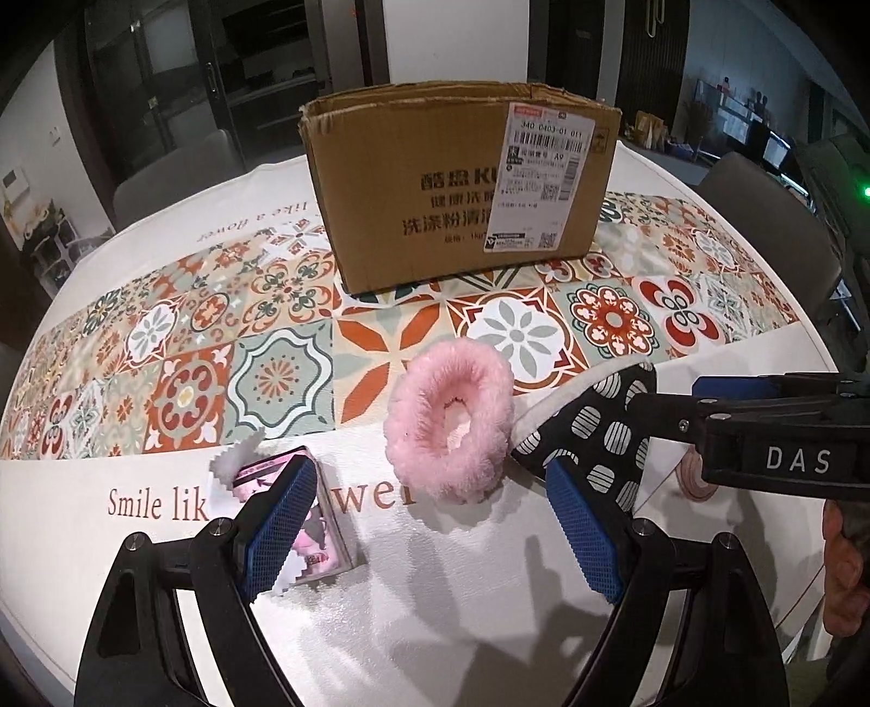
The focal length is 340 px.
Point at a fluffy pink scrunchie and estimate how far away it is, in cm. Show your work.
Position in the image: (466, 371)
Endpoints: (390, 402), (509, 432)
Size in the image = √((509 − 390)² + (432 − 402)²) = 123 px
Actual size ≈ 5.8 cm
Depth = focal length × actual size ÷ size in the image = 340 × 5.8 ÷ 123 = 16.0 cm
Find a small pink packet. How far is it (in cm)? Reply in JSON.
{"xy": [318, 543], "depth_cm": 14.0}
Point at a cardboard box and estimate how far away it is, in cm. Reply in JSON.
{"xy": [433, 178], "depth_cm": 19.3}
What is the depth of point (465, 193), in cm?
20.8
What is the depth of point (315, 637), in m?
0.131
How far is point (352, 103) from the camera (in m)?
0.234
